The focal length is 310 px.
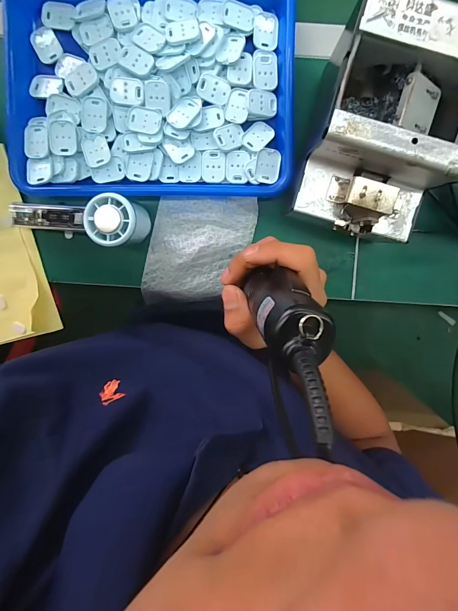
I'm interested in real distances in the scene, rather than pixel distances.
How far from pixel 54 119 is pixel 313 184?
0.30 metres

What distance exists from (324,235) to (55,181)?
33.4 centimetres

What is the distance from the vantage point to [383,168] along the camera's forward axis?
285 mm

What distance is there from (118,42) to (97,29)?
2.8 cm

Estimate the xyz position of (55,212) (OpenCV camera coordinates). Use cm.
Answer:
(-19.6, -10.9, 34.7)

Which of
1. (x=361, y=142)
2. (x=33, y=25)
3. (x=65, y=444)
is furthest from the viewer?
(x=33, y=25)

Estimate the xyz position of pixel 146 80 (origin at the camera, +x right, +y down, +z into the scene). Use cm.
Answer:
(-9.4, -26.0, 32.4)

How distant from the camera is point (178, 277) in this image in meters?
0.40

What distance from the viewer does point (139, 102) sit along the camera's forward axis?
0.33 metres

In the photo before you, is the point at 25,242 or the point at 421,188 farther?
the point at 25,242

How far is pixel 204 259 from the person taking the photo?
387mm

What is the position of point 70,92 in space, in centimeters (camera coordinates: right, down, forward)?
(-18.2, -24.9, 33.1)

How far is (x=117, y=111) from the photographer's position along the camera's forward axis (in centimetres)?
33.7

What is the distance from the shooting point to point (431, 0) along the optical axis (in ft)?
0.66

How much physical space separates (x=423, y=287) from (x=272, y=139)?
274mm

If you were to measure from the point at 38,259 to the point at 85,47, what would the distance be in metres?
0.26

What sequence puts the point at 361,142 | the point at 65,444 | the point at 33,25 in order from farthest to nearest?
the point at 33,25 > the point at 361,142 > the point at 65,444

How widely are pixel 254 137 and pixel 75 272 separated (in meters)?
0.30

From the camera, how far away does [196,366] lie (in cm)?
32.2

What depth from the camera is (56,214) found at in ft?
1.14

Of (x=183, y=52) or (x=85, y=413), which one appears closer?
(x=85, y=413)

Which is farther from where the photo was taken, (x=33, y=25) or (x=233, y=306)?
(x=33, y=25)

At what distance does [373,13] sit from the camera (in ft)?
0.67
